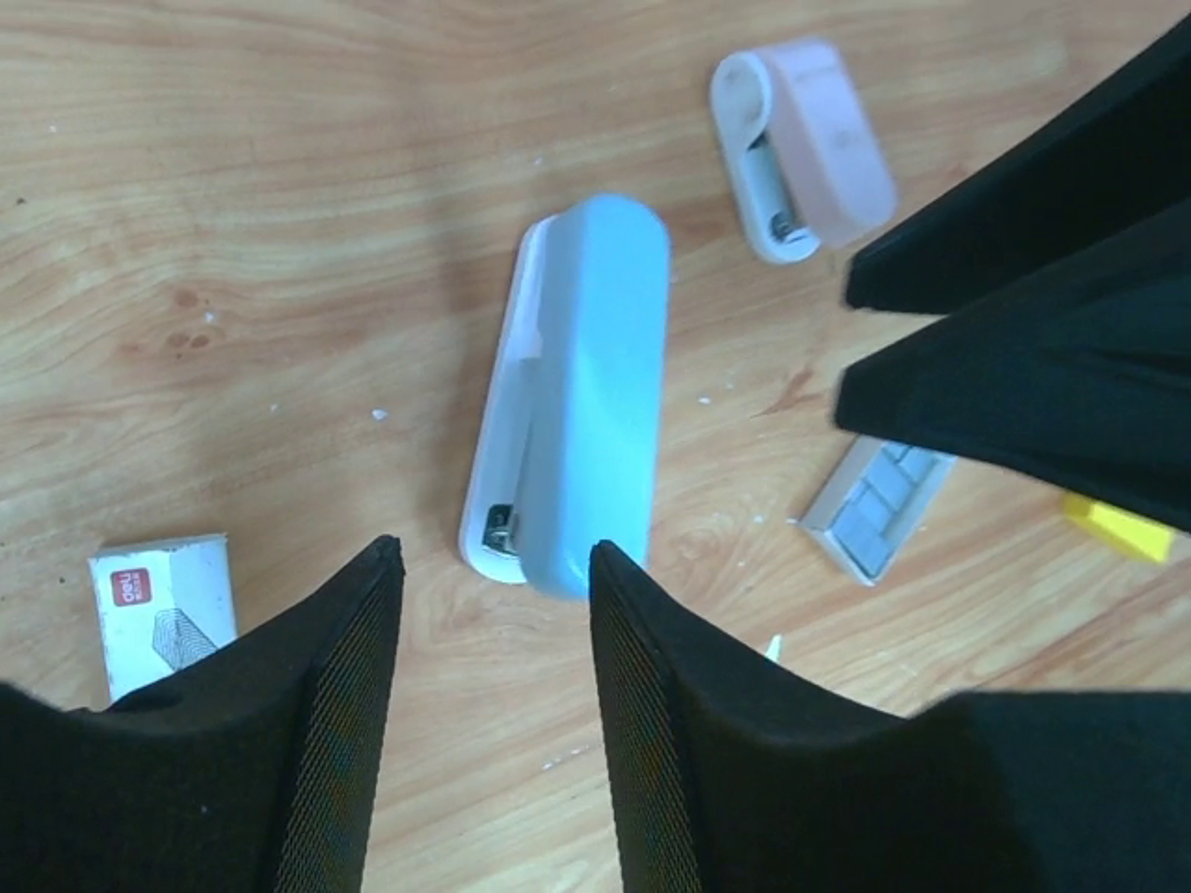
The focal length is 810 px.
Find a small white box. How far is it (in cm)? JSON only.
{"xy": [160, 581], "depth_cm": 19.1}
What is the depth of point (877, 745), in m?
0.04
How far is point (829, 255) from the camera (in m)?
0.28
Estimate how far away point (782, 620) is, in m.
0.28
